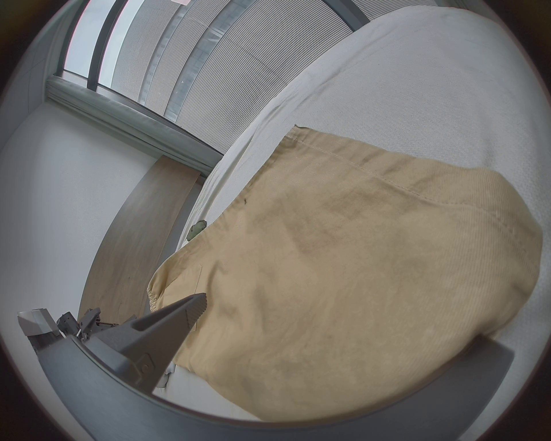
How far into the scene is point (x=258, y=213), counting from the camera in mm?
177
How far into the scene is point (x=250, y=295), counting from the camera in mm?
122
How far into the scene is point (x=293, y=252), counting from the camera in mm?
110
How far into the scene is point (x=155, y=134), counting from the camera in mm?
851
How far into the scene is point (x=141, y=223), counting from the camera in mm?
768
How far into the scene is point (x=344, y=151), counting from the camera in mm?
111
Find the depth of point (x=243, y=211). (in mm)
217
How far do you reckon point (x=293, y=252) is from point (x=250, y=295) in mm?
57
